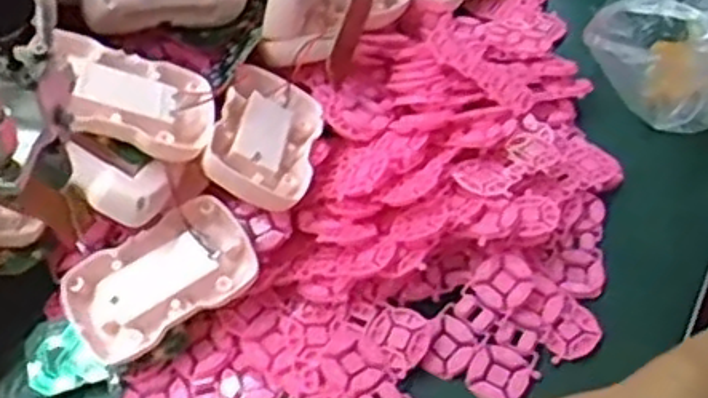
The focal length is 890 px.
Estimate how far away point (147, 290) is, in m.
0.424
